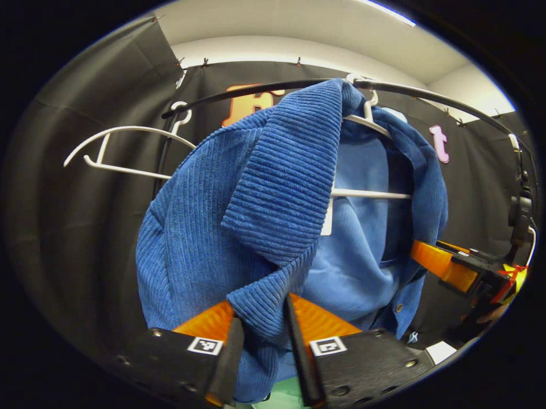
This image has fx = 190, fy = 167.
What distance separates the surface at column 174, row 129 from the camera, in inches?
11.9 in, roughly.

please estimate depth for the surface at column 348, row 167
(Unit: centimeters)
I'd estimate 19.7 cm.

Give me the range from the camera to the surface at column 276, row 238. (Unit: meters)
0.093 m from the camera.

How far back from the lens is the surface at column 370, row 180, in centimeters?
Its depth is about 19.5 cm.

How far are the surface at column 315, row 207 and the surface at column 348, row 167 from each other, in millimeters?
The distance is about 132 mm.

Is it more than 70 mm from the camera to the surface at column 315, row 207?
Yes

